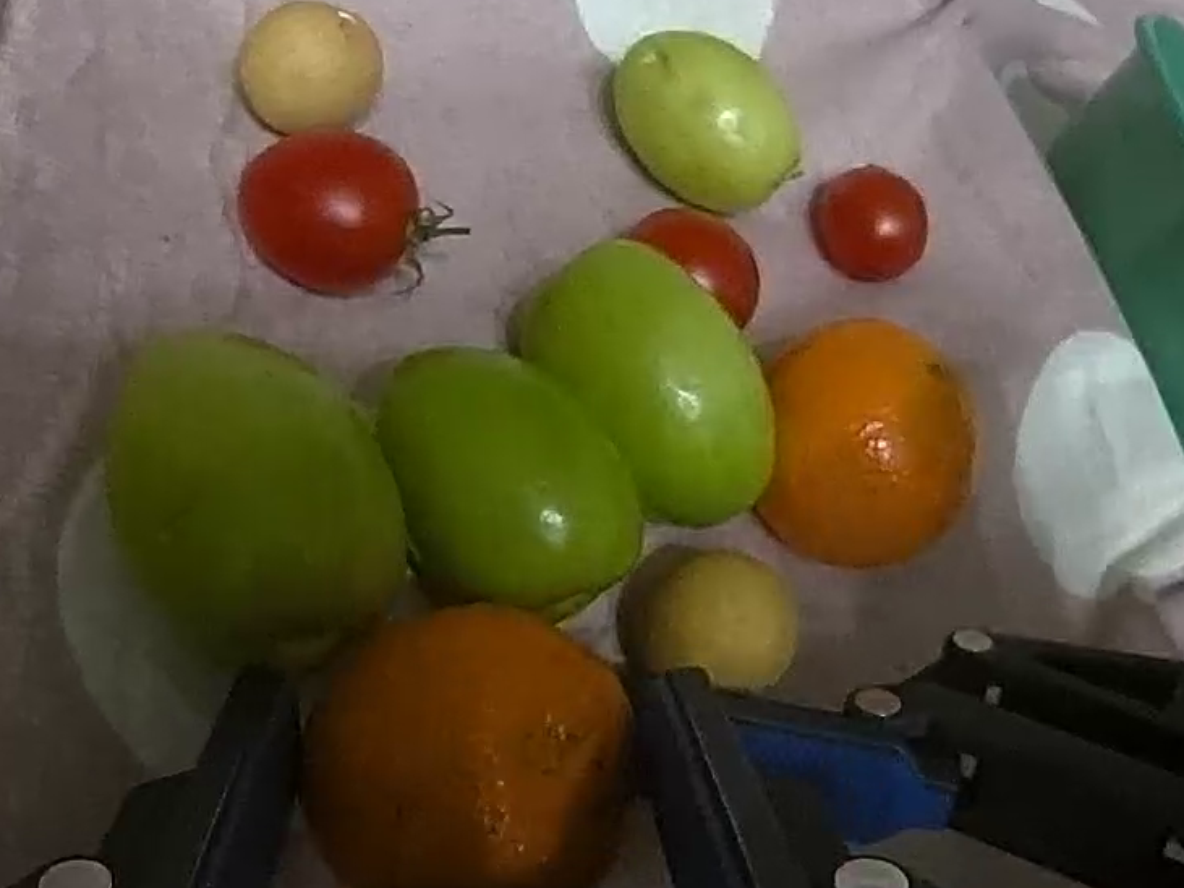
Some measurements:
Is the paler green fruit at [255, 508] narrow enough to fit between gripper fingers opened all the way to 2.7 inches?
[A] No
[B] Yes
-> [B]
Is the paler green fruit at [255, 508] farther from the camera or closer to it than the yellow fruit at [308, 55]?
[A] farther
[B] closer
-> [B]
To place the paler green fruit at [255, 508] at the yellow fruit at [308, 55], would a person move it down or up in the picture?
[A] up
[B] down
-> [A]
